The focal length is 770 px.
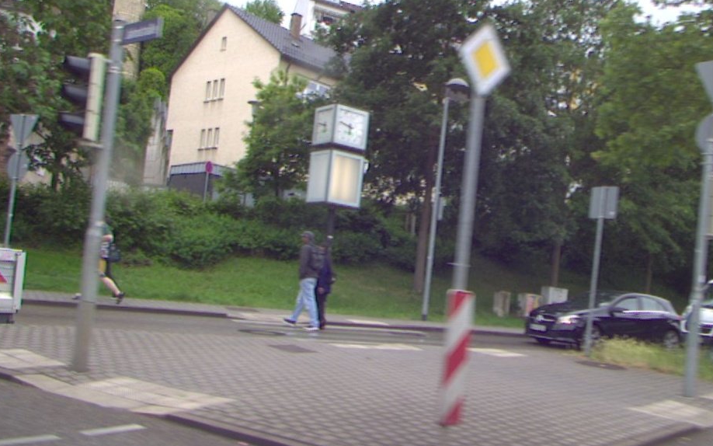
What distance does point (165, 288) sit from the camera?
2015cm

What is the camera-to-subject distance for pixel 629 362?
13661 millimetres

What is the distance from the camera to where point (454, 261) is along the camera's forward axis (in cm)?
3159

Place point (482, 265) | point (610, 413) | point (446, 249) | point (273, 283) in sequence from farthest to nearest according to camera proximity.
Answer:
1. point (482, 265)
2. point (446, 249)
3. point (273, 283)
4. point (610, 413)

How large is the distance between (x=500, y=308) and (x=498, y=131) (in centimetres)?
651

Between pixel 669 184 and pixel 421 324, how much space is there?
17806 millimetres

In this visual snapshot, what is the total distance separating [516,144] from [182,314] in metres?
15.9

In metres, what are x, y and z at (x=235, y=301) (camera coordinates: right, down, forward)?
(-2.96, 1.88, 19.34)

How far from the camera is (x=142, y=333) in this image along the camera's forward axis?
12.4 metres

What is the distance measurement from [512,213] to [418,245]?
14.5ft

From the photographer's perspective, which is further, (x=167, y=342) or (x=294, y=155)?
(x=294, y=155)

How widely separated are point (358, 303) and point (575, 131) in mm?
10375

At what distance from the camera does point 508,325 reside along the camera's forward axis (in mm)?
22683

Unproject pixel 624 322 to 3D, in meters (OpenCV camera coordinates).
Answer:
(6.28, 2.23, 17.34)

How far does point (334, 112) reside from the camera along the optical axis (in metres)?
21.3

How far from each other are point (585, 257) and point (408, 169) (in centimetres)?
1562

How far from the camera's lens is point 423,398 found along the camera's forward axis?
8.25 m

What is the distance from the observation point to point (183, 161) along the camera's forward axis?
48.2 metres

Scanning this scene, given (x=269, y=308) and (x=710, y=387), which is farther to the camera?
(x=269, y=308)

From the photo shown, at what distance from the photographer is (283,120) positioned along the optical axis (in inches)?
1030

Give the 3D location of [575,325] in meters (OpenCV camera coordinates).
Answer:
(4.96, 2.23, 16.95)

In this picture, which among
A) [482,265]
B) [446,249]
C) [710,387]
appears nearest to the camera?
[710,387]

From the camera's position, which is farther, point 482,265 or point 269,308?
point 482,265
